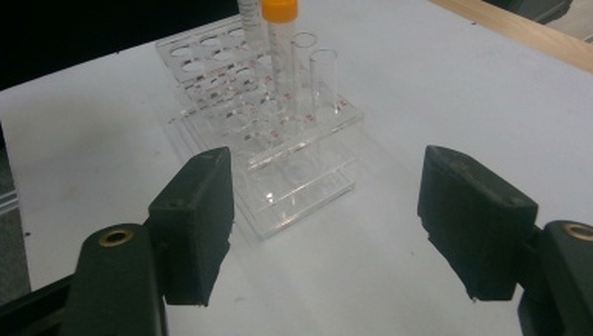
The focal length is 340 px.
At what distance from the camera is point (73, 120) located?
1.027ft

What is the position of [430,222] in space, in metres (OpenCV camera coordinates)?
(0.039, 0.016, 0.095)

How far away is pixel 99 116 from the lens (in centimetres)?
31.6

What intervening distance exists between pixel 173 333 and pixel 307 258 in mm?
89

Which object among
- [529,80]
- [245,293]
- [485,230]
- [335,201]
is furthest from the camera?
[529,80]

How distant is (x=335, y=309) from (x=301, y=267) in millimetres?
33

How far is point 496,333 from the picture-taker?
7.07 inches

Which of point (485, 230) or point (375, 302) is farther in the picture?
point (375, 302)

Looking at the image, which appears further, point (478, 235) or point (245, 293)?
point (245, 293)

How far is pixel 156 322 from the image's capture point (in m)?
0.050

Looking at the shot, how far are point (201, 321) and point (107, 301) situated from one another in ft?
0.512

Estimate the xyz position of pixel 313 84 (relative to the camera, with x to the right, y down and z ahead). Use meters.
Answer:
(0.011, -0.053, 0.213)

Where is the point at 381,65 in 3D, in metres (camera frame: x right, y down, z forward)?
(0.089, -0.107, 0.351)

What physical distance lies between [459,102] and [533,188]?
0.104 metres

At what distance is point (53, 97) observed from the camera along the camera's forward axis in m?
0.337

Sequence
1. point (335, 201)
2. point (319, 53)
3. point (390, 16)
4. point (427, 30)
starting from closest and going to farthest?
point (319, 53) → point (335, 201) → point (427, 30) → point (390, 16)

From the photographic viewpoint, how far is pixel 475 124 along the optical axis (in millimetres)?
288

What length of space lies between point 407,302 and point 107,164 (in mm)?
250

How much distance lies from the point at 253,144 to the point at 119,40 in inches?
21.74

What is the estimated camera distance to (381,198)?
243 mm

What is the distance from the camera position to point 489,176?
0.264 feet

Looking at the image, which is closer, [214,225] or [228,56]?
[214,225]

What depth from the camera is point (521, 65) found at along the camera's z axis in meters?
0.341
